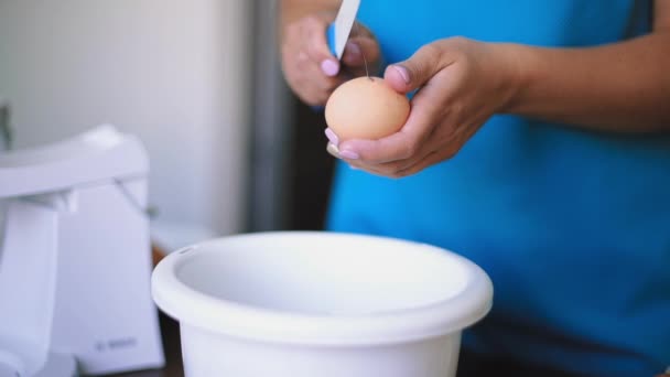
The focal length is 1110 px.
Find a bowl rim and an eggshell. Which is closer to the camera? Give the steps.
Bowl rim: at (316, 323), depth ≈ 65.6 cm
Eggshell: at (366, 109), depth ≈ 79.8 cm
Depths: 65.6 < 79.8
Closer: bowl rim
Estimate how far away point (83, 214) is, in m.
0.931
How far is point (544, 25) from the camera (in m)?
0.936
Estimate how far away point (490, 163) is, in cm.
97.7
